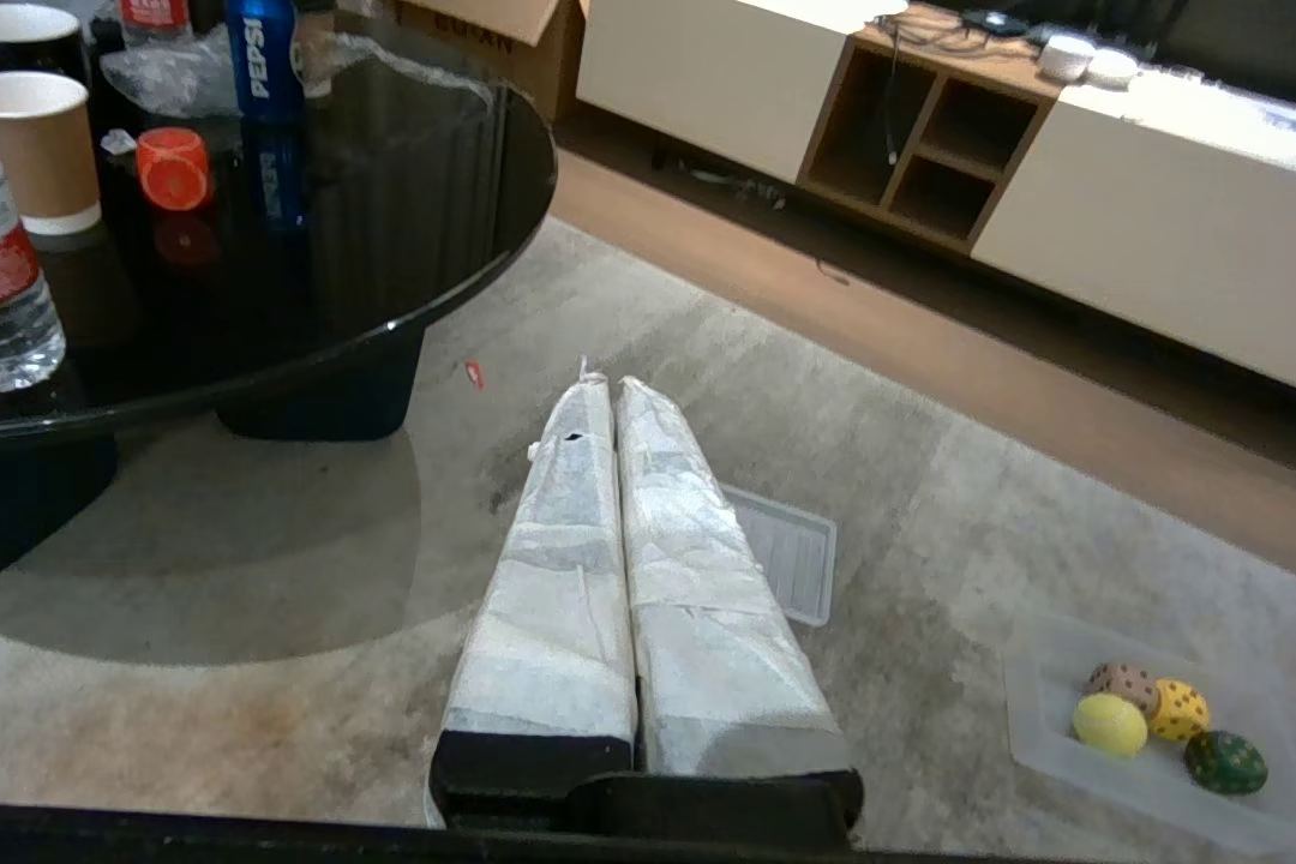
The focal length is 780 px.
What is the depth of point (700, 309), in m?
1.438
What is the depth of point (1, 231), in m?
0.396
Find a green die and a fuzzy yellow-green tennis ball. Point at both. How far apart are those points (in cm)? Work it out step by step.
Green die: at (1222, 757), depth: about 82.3 cm
Fuzzy yellow-green tennis ball: at (1109, 721), depth: about 83.0 cm
Gap in the image plane: about 12.0 cm
Depth gap = 83.0 - 82.3 = 0.7 cm
Straight-line distance = sqrt(gap in the image plane^2 + depth gap^2) = sqrt(12.0^2 + 0.7^2) = 12.0 cm
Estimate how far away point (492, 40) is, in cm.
197.7
